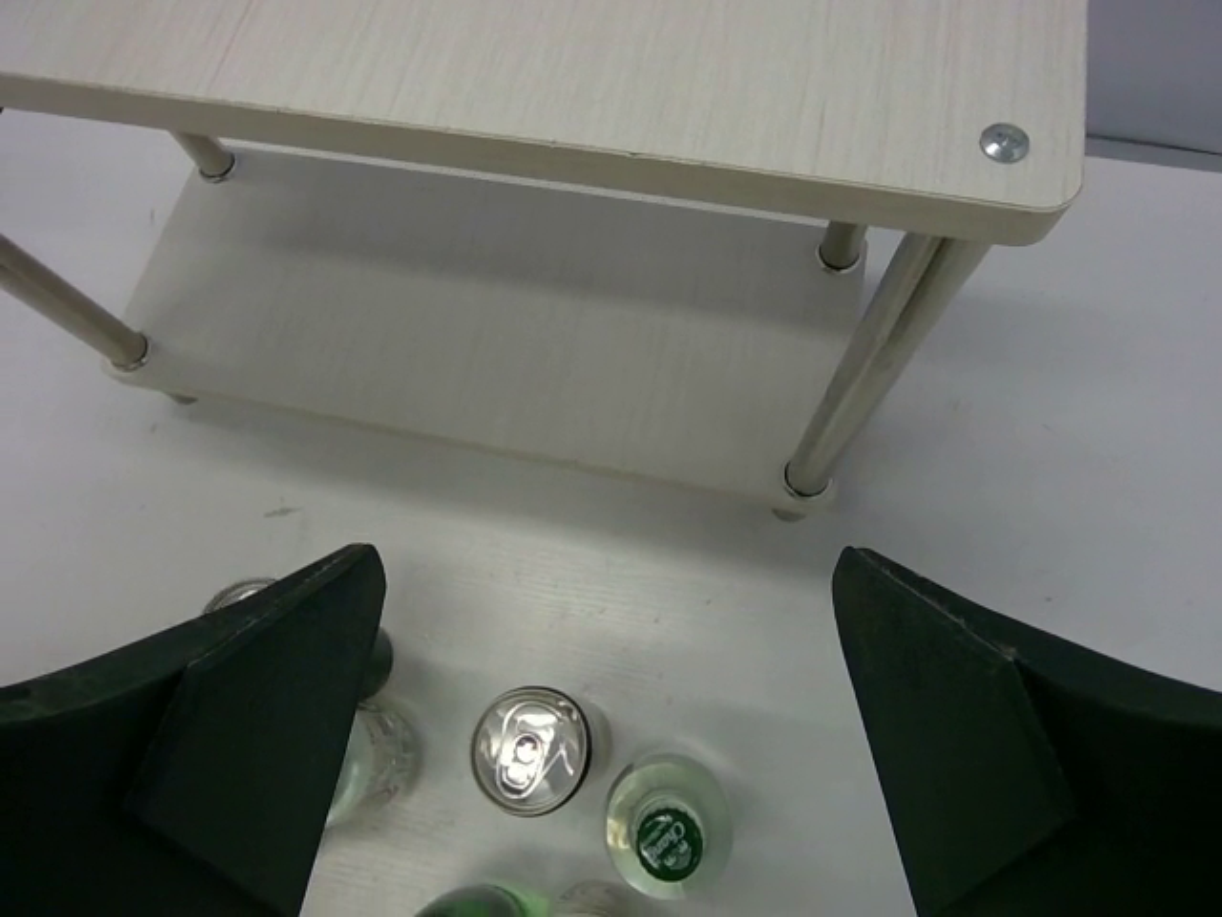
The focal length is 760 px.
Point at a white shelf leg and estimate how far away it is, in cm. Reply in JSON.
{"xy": [927, 272], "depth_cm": 23.3}
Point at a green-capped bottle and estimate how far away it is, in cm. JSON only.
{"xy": [669, 810], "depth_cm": 30.9}
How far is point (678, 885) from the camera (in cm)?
30.3
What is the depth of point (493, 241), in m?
0.525
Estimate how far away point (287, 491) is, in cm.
54.2
